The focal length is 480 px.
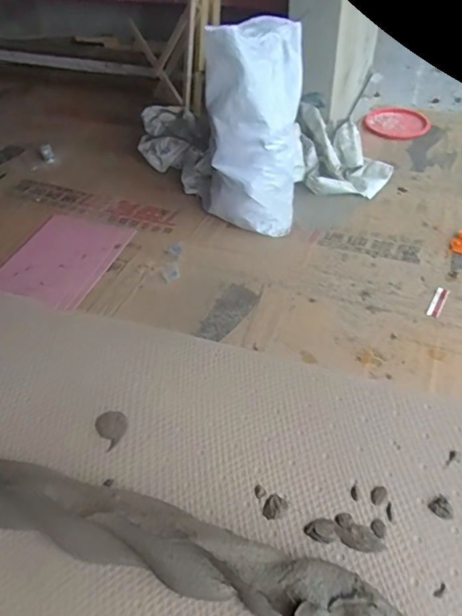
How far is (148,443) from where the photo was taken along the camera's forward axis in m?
0.82

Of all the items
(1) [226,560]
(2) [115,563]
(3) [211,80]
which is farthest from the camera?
(3) [211,80]

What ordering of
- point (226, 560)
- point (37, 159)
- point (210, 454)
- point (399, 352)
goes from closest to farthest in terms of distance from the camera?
point (226, 560) → point (210, 454) → point (399, 352) → point (37, 159)

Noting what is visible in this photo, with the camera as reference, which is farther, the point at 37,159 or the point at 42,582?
the point at 37,159

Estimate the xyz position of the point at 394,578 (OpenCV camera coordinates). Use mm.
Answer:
(225, 371, 655)

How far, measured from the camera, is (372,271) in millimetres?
1719

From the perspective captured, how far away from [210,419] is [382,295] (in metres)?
0.98

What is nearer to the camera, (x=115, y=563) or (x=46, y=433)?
(x=115, y=563)

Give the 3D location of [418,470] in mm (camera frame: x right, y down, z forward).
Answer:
(298, 258, 759)

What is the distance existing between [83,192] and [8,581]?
1802mm

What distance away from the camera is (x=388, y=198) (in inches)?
80.01

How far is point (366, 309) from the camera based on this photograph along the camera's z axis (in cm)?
156.4

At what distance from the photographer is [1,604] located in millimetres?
667

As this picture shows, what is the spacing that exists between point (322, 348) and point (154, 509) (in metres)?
0.90

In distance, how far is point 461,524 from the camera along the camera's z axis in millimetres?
699

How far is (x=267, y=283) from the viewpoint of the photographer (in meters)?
1.66

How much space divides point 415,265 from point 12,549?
1513 millimetres

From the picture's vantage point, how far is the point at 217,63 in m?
1.55

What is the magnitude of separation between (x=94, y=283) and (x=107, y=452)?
3.336 ft

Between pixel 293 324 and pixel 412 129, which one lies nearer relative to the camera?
pixel 293 324

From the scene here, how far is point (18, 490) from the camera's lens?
2.379 feet

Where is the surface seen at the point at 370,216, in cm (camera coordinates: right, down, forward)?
(56.8, -37.2, 194.7)

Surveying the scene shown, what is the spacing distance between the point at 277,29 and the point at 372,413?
1452mm
